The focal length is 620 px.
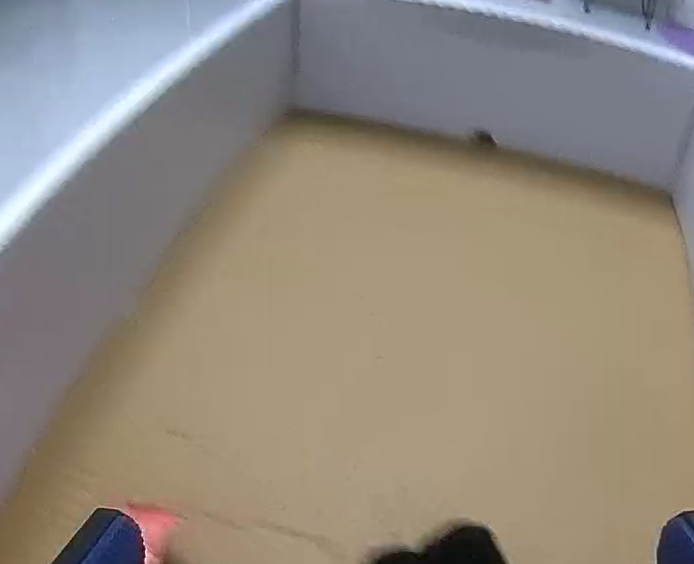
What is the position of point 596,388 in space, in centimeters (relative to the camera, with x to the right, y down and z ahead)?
(11.3, 4.8, 26.0)

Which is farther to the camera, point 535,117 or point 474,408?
point 535,117

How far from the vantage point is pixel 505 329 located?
0.933 ft

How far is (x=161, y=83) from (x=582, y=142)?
0.878 feet

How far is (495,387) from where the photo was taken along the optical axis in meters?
0.260

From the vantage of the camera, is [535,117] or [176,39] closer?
[535,117]

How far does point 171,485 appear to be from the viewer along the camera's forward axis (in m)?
0.220

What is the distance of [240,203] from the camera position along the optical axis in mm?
346

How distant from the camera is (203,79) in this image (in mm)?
301

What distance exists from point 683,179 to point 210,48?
11.90 inches

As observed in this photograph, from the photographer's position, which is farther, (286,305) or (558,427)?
(286,305)

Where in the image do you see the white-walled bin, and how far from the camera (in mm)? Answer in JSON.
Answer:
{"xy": [13, 287], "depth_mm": 198}

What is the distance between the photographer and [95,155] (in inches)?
9.16

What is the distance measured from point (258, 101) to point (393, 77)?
94 mm

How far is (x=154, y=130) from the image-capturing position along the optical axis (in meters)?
0.271

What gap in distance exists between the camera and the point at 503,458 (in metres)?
0.235

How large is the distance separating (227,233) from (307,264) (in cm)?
5.0

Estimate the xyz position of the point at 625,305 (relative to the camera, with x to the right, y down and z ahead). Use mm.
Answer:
(145, 11, 297)
